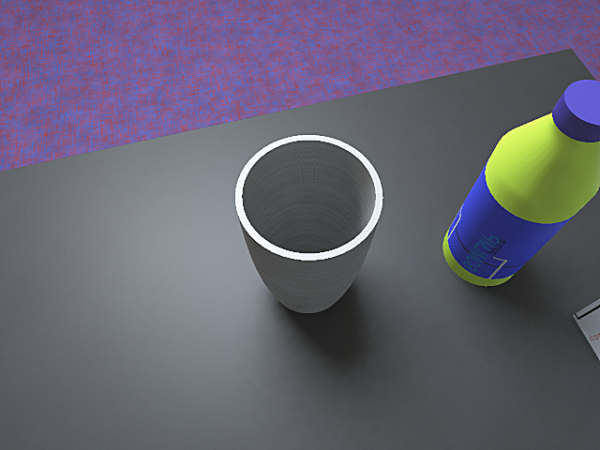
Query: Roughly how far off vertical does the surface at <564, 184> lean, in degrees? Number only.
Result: 27
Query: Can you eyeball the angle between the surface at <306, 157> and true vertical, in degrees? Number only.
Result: 1
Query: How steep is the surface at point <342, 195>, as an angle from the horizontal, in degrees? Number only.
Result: 87
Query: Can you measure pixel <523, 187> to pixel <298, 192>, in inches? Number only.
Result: 5.7
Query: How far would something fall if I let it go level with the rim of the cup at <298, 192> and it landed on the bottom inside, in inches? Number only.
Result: 4.8
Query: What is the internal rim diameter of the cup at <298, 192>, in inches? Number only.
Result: 3.0
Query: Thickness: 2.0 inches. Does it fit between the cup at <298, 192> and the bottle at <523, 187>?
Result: yes
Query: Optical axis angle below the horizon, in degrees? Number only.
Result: 62
